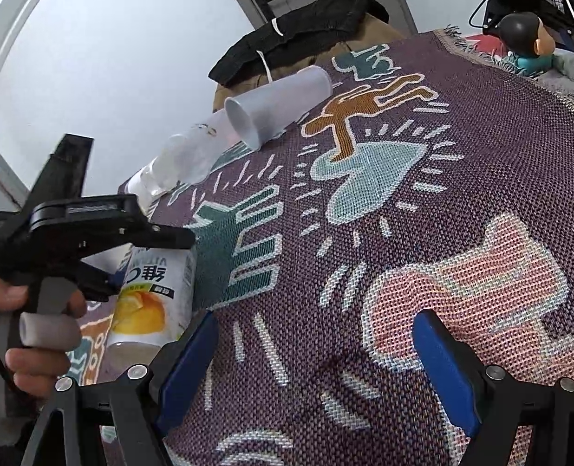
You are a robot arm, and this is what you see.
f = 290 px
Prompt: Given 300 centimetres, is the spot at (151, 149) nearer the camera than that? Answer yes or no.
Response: yes

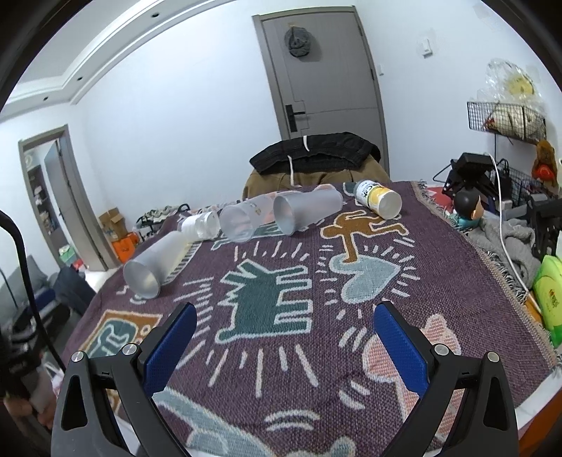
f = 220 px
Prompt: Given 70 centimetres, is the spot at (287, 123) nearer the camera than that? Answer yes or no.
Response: no

